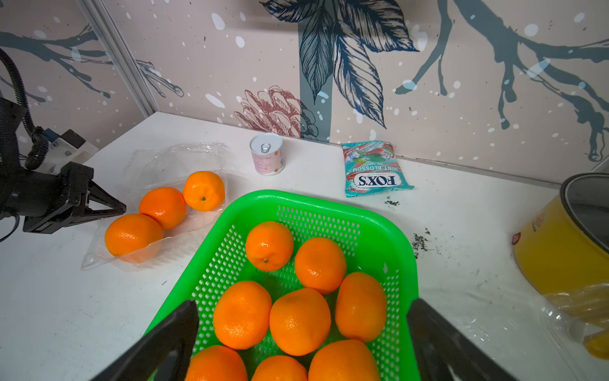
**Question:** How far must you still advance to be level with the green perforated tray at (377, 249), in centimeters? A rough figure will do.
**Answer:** around 18 centimeters

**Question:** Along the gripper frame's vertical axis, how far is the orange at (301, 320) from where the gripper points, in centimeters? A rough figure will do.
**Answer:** down 15 centimeters

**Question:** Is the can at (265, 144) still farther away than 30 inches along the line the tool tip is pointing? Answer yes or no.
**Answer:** no

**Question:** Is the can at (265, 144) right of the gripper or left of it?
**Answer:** left

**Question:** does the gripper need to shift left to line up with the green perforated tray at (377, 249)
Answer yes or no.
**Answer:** no

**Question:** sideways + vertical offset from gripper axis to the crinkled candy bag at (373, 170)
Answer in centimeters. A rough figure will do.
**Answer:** right 15 centimeters and down 8 centimeters

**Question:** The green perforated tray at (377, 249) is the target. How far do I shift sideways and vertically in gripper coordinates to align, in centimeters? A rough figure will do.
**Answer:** right 11 centimeters and down 12 centimeters

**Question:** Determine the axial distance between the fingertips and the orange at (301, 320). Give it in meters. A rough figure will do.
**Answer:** around 0.09 meters

